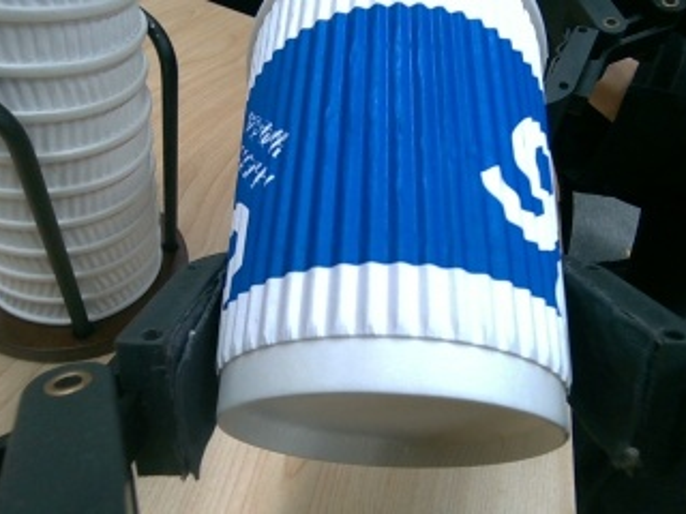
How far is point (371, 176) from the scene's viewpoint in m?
0.065

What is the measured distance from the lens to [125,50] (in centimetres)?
15.0

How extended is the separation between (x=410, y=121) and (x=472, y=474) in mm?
197

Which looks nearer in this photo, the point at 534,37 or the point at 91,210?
the point at 534,37

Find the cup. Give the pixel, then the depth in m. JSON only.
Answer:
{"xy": [395, 215], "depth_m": 0.063}

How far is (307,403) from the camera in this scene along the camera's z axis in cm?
6.3

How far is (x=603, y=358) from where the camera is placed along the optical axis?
75 mm

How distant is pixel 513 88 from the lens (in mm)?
76

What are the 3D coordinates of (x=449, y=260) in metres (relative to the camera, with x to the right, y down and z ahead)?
(0.014, 0.000, 0.062)

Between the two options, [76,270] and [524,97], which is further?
[76,270]

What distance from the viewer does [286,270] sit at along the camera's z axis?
2.53 inches

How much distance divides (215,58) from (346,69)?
0.425 meters

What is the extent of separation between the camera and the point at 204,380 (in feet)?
0.256

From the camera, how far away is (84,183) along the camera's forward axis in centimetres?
16.5

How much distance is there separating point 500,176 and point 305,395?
1.64 inches

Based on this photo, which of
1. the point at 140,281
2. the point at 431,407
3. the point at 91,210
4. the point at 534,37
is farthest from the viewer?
the point at 140,281

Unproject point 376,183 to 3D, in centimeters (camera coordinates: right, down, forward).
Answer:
(0.5, -1.0, 6.5)

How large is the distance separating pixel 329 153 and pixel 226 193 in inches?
10.29
